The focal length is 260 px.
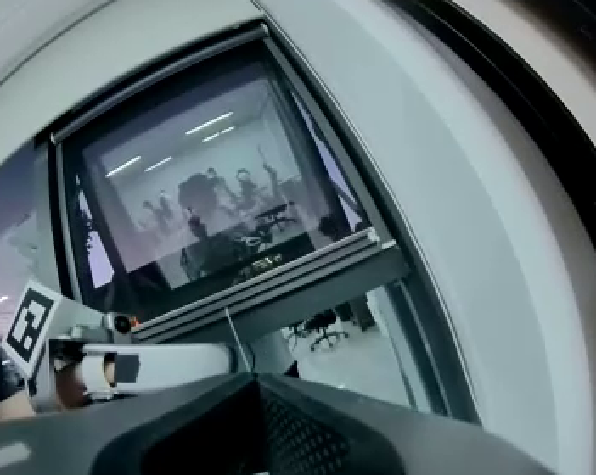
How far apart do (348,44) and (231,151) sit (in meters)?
0.391

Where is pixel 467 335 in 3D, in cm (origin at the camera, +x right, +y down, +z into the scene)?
(34.9, 19.1, 46.3)

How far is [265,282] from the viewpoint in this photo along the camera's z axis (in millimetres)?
566

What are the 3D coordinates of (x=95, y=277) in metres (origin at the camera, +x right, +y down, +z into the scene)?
(-0.557, 0.107, 0.575)

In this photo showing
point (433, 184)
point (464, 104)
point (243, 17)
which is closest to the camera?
point (464, 104)

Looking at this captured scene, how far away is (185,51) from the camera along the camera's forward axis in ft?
2.228

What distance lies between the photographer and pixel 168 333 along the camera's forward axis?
20.79 inches

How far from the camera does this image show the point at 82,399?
122 millimetres

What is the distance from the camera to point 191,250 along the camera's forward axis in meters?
0.613

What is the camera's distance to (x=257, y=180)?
656 mm

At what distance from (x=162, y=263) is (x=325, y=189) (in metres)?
0.461

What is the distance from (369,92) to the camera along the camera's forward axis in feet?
1.607

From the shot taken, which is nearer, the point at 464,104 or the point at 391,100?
the point at 464,104

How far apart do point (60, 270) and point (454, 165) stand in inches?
36.22

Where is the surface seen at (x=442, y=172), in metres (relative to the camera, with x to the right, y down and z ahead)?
(0.239, -0.108, 0.402)

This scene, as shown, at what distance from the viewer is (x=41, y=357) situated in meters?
0.110

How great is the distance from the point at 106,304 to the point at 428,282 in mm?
803

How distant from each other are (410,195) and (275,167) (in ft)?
1.104

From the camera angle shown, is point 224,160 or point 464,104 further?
point 224,160

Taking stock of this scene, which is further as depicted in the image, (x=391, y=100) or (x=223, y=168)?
(x=223, y=168)

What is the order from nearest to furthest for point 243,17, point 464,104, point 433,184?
point 464,104 < point 433,184 < point 243,17

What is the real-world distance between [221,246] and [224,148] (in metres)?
0.281

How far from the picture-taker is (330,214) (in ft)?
2.072
